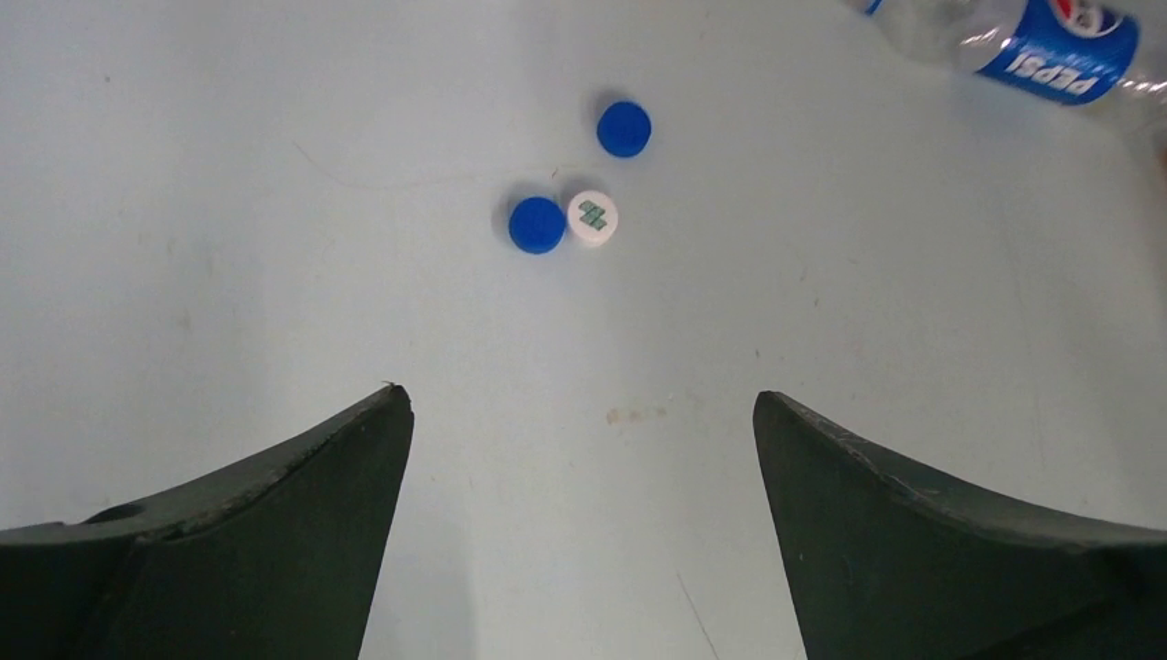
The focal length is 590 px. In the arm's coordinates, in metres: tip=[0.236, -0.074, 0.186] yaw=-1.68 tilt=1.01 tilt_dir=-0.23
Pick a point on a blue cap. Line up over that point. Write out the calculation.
Blue cap: pixel (536, 224)
Going straight down, the gripper lands at: (521, 399)
Gap right in the picture ≈ 0.007 m
Gap up in the picture ≈ 0.095 m
Picture right, in the arm's axes = (cos(yaw), sin(yaw)) = (cos(-1.68), sin(-1.68)) = (-0.109, -0.994)
Picture up, in the arm's axes = (-sin(yaw), cos(yaw)) = (0.994, -0.109)
Move = gap right · picture right + gap up · picture up = 0.007 · (-0.109, -0.994) + 0.095 · (0.994, -0.109) = (0.094, -0.017) m
Goal = tip + move = (0.236, -0.074) + (0.094, -0.017) = (0.330, -0.091) m
Length of the move = √(0.094² + (-0.017)²) = 0.096 m
Lined up before the move (within 0.02 m)? 0.096 ≥ 0.02, so no
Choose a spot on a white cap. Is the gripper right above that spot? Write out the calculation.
White cap: pixel (595, 216)
Going straight down, the gripper lands at: (521, 399)
Gap right in the picture ≈ 0.039 m
Gap up in the picture ≈ 0.101 m
Picture right, in the arm's axes = (cos(yaw), sin(yaw)) = (cos(-1.68), sin(-1.68)) = (-0.109, -0.994)
Picture up, in the arm's axes = (-sin(yaw), cos(yaw)) = (0.994, -0.109)
Move = gap right · picture right + gap up · picture up = 0.039 · (-0.109, -0.994) + 0.101 · (0.994, -0.109) = (0.096, -0.050) m
Goal = tip + move = (0.236, -0.074) + (0.096, -0.050) = (0.332, -0.124) m
Length of the move = √(0.096² + (-0.050)²) = 0.108 m
Lined up (within 0.02 m)? 0.108 ≥ 0.02, so no
